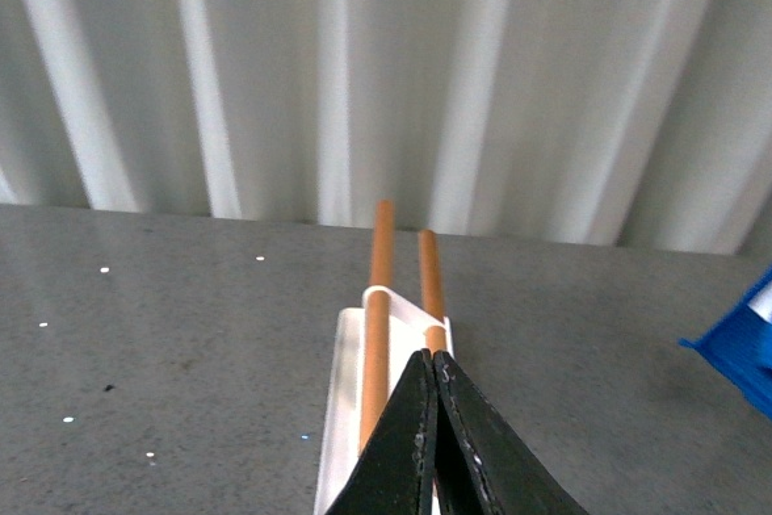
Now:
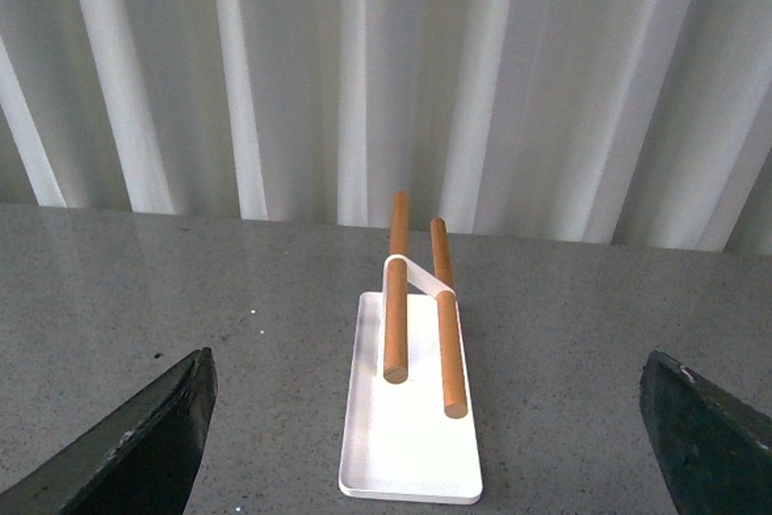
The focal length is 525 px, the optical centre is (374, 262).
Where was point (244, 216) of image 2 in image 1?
[215, 214]
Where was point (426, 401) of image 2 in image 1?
hidden
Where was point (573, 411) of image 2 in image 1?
[578, 454]
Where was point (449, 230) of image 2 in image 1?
[440, 233]
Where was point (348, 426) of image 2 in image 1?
[323, 476]
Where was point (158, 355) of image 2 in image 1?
[109, 387]
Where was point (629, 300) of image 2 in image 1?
[637, 313]
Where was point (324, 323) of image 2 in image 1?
[300, 346]
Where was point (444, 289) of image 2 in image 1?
[433, 324]
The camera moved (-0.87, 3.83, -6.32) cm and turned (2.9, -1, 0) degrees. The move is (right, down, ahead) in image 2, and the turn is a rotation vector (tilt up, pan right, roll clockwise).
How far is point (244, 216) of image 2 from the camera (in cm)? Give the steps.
In image 1: (215, 214)
Lens distortion: small
Without the rotation = (215, 214) rotated by (-2.9, 1, 0) degrees = (225, 241)
Shift in y = 241 - 216 = 25 px
Pixels from centre = 241 - 262 = -21 px
Depth = (focal length * move down - pixels from centre * move ahead) / shift = (525 * 3.83 - (-21) * (-6.32)) / 25 = (2010.75 - 132.72) / 25 = 1878.03 / 25 = 75.1 cm
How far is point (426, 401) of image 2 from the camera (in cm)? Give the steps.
In image 1: hidden, so can't triangulate
Depth by eye ~ 45.6 cm
